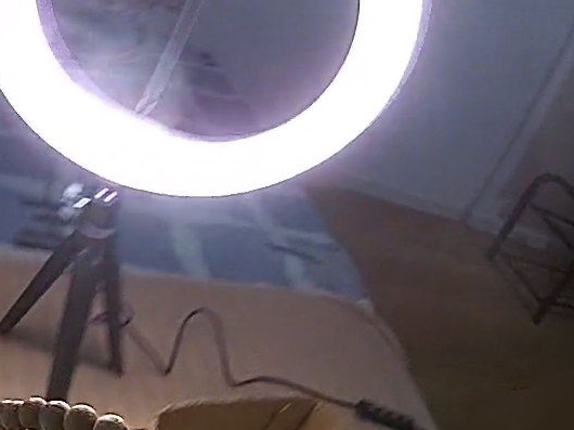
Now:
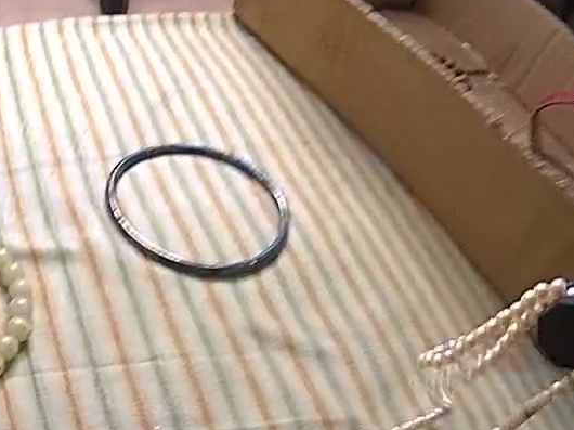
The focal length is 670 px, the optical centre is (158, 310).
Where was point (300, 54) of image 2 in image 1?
out of view
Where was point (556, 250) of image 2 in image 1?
out of view
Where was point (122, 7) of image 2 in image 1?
out of view
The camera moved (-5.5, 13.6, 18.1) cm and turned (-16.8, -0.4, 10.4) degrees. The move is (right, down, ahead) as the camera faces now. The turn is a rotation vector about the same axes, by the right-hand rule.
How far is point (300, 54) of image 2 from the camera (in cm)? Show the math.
Same point in image 1: out of view, so can't triangulate
Estimated depth ≈ 30.8 cm
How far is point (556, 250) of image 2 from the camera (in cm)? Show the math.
Same point in image 1: out of view, so can't triangulate
Estimated depth ≈ 21.8 cm
